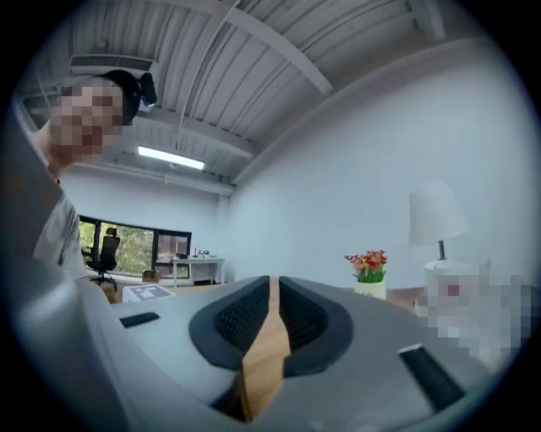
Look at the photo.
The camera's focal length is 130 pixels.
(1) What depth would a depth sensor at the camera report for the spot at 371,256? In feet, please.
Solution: 1.2 feet
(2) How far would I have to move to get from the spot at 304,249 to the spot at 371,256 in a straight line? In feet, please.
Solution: 3.1 feet
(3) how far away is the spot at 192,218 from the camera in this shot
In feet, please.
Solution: 9.6 feet
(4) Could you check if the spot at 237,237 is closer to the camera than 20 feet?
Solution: yes
